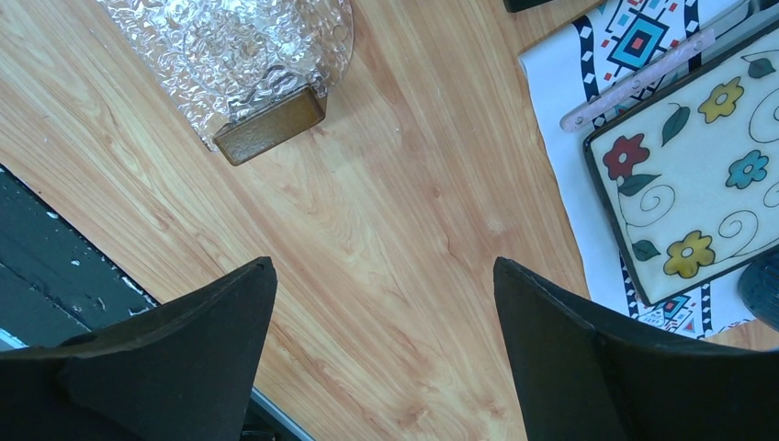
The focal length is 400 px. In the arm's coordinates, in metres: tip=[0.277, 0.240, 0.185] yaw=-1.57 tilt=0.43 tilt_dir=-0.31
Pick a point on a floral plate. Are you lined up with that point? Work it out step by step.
Floral plate: pixel (689, 175)
Where the gripper would land: (348, 141)
Offset right in the image ≈ 0.287 m
Offset up in the image ≈ -0.036 m
Image right, in the arm's axes = (cos(yaw), sin(yaw)) = (cos(-1.57), sin(-1.57)) = (0.001, -1.000)
Image up, in the arm's axes = (-sin(yaw), cos(yaw)) = (1.000, 0.001)
Move = offset right × image right + offset up × image up = 0.287 × (0.001, -1.000) + (-0.036) × (1.000, 0.001) = (-0.036, -0.287) m
Goal = tip + move = (0.277, 0.240) + (-0.036, -0.287) = (0.241, -0.047) m
Distance to move = √((-0.036)² + (-0.287)²) = 0.289 m
Lined up (within 0.02 m)? 0.289 ≥ 0.02, so no
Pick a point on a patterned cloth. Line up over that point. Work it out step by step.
Patterned cloth: pixel (570, 55)
Where the gripper would land: (348, 141)
Offset right in the image ≈ 0.160 m
Offset up in the image ≈ 0.060 m
Image right, in the arm's axes = (cos(yaw), sin(yaw)) = (cos(-1.57), sin(-1.57)) = (0.001, -1.000)
Image up, in the arm's axes = (-sin(yaw), cos(yaw)) = (1.000, 0.001)
Move = offset right × image right + offset up × image up = 0.160 × (0.001, -1.000) + 0.060 × (1.000, 0.001) = (0.060, -0.160) m
Goal = tip + move = (0.277, 0.240) + (0.060, -0.160) = (0.337, 0.080) m
Distance to move = √(0.060² + (-0.160)²) = 0.171 m
Lined up to begin with (within 0.02 m)? 0.171 ≥ 0.02, so no
